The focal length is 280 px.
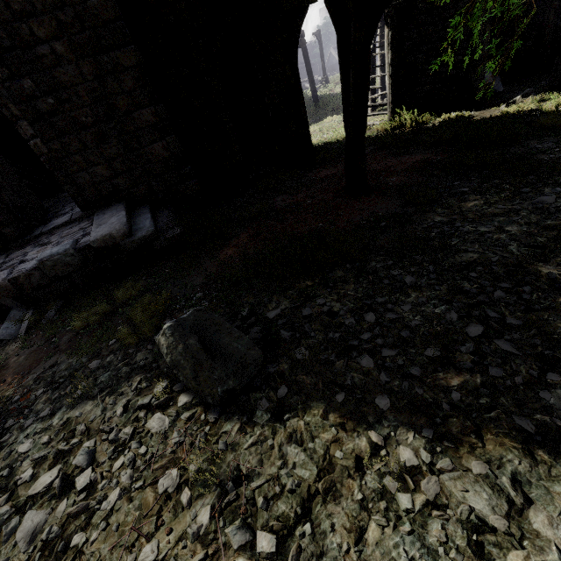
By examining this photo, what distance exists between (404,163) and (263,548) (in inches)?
339

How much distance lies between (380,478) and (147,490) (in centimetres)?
202

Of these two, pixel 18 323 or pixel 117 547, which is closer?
pixel 117 547

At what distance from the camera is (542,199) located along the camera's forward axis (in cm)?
466

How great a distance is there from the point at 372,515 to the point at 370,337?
1646 millimetres

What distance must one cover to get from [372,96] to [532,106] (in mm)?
7021

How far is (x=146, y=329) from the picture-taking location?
4.38 meters

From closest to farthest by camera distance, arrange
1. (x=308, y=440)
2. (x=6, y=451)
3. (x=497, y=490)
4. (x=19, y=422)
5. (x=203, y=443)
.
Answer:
(x=497, y=490) < (x=308, y=440) < (x=203, y=443) < (x=6, y=451) < (x=19, y=422)

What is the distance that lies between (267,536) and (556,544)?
1.78m

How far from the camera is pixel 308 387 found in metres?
2.94

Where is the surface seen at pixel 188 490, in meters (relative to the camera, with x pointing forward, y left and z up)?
(2.40, 0.78, -1.80)

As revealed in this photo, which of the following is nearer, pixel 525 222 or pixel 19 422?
pixel 19 422

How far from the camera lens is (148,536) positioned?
2225mm

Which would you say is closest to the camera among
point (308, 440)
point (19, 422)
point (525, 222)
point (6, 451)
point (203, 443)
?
point (308, 440)

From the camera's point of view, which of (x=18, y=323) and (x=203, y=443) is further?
(x=18, y=323)

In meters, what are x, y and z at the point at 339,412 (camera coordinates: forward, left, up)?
(2.64, -0.56, -1.24)

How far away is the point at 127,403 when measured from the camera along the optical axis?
3.37 meters

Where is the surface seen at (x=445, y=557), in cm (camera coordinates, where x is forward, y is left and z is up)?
(173, -102, -172)

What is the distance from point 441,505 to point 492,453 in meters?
0.56

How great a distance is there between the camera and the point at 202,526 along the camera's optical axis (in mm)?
2158

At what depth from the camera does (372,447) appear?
7.66 feet

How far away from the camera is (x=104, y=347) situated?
4.52 metres

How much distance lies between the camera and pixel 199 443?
271cm
